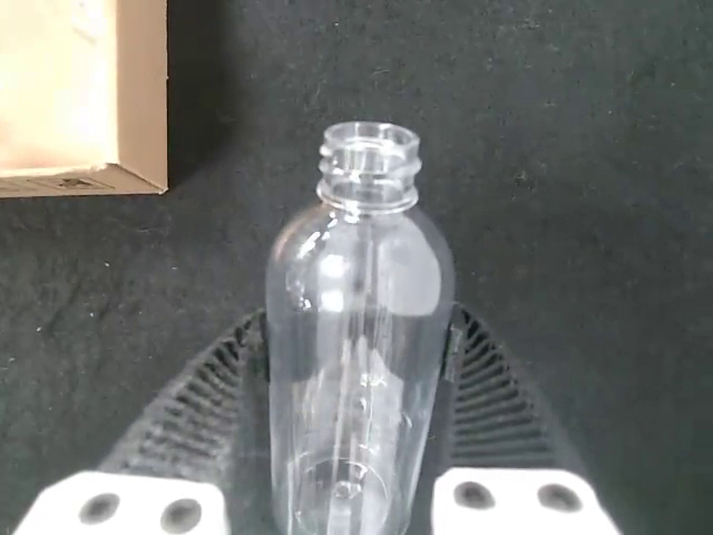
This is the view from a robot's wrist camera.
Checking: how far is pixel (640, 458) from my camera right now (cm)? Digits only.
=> 21
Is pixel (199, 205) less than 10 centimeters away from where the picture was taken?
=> no
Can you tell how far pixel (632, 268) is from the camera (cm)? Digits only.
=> 22
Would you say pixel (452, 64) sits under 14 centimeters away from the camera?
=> no
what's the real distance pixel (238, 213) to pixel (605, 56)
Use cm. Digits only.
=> 17
